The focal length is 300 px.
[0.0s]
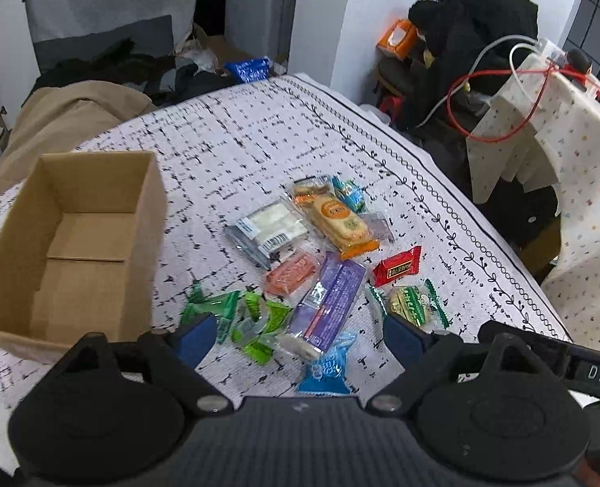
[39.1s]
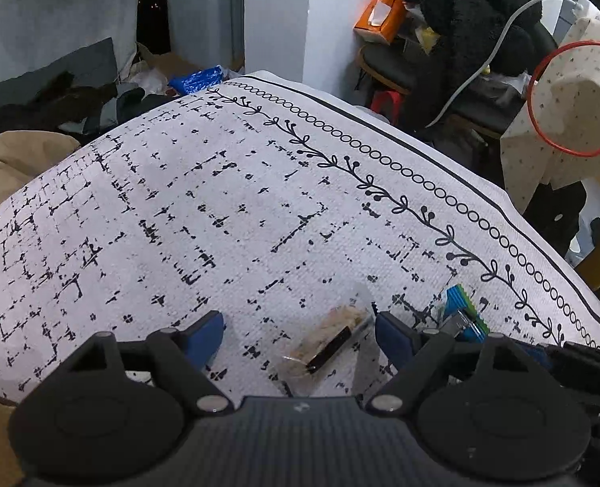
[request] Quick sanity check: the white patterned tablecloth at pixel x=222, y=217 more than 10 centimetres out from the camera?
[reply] Yes
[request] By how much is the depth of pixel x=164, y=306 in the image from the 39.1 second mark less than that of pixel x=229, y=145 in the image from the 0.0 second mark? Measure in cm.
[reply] 25.0
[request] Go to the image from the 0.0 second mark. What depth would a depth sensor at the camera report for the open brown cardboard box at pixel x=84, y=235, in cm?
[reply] 28.5
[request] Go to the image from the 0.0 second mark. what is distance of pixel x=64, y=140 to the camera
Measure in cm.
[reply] 45.3
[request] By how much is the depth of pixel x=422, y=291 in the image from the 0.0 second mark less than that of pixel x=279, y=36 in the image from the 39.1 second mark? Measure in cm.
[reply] 29.8
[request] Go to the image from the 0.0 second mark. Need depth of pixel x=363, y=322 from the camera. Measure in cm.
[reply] 28.7
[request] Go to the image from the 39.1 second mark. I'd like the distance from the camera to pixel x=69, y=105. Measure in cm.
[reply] 82.7
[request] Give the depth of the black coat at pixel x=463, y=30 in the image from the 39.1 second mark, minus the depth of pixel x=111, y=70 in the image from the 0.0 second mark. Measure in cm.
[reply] -63.1
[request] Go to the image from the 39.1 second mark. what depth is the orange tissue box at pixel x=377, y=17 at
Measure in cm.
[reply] 56.5
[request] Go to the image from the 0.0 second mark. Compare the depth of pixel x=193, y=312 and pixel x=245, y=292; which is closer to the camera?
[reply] pixel x=193, y=312
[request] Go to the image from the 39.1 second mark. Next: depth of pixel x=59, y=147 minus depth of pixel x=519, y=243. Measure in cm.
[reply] 32.2
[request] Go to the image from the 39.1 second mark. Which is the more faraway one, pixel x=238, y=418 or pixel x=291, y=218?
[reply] pixel x=291, y=218
